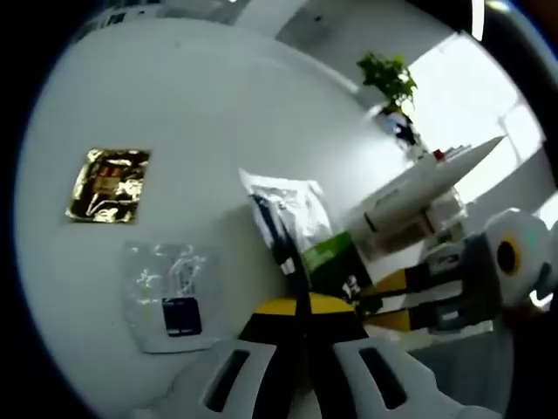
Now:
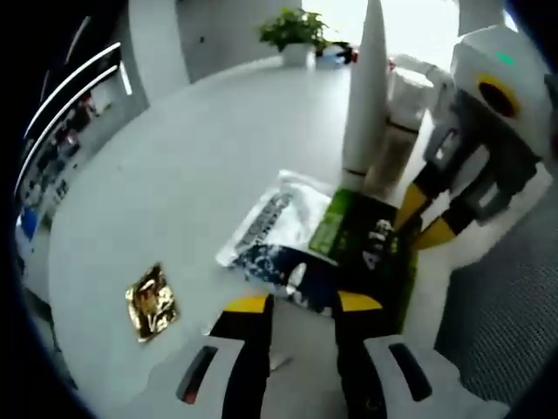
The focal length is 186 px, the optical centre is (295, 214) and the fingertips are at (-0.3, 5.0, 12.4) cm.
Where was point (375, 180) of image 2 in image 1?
[377, 240]
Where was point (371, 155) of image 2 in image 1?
[393, 223]
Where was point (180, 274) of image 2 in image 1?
[163, 181]
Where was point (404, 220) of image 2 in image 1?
[374, 292]
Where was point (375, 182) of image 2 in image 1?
[376, 241]
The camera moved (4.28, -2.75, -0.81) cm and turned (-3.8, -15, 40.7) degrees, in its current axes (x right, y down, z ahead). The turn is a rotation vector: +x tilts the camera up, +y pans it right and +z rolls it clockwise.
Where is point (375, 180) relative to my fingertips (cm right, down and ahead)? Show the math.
Match in image 1: (377, 240)
Lens distortion: small
With the camera's turn undone = (377, 240) rotated by (3.8, 15, -40.7) degrees = (433, 143)
Shift in x = 433 - 375 = 58 px
Pixels from centre = 433 - 295 = 138 px
Depth = (focal length · move right - pixels from centre · move ahead) / shift = (186 · 4.28 - 138 · (-0.81)) / 58 = (796.08 - (-111.78)) / 58 = 907.86 / 58 = 15.7 cm
Right of the camera ≈ 7.3 cm
Down from the camera ≈ -3.2 cm
Offset = (right, down, depth) - fingertips = (7.3, -3.2, 15.7) - (-0.3, 5.0, 12.4) = (7.6, -8.2, 3.3) cm
Between the fingers? no
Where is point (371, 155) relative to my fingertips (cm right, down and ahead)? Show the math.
Match in image 1: (393, 223)
Lens distortion: small
With the camera's turn undone = (393, 223) rotated by (3.8, 15, -40.7) degrees = (437, 113)
Shift in x = 437 - 371 = 66 px
Pixels from centre = 437 - 295 = 142 px
Depth = (focal length · move right - pixels from centre · move ahead) / shift = (186 · 4.28 - 142 · (-0.81)) / 66 = (796.08 - (-115.02)) / 66 = 911.1 / 66 = 13.8 cm
Right of the camera ≈ 6.3 cm
Down from the camera ≈ -4.9 cm
Offset = (right, down, depth) - fingertips = (6.3, -4.9, 13.8) - (-0.3, 5.0, 12.4) = (6.6, -9.9, 1.4) cm
Between the fingers? no
